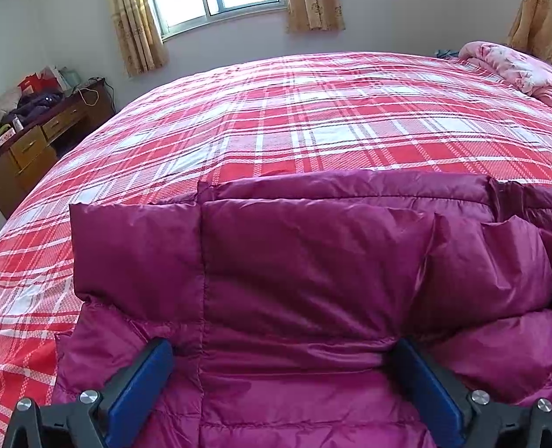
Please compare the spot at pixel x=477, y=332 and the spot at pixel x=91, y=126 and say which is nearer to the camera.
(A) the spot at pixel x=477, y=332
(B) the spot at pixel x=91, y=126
A

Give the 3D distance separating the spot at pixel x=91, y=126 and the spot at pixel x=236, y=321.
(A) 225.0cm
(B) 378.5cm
A

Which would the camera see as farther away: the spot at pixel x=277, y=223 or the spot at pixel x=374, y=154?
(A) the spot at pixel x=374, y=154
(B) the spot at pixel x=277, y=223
A

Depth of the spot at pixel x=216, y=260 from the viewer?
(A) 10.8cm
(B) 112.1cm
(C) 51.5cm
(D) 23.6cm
A

